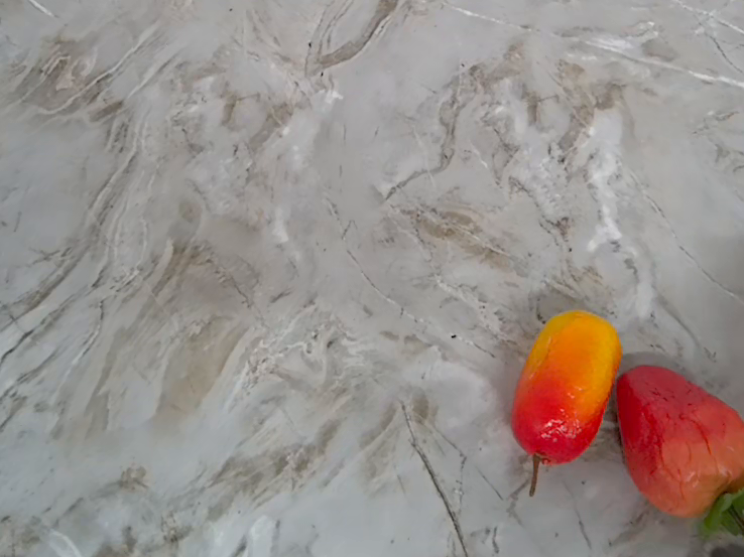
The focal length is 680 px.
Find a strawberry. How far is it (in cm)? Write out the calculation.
Position in the image: (685, 437)
Edge pixels: (656, 506), (722, 401)
Size in pixels = √((722 − 656)² + (506 − 401)²) = 124 px
Real size ≈ 5.7 cm
Depth = focal length × real size / size in pixels = 680 × 5.7 / 124 = 31.3 cm
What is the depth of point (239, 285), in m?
0.391
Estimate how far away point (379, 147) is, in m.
0.442
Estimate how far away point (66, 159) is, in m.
0.426
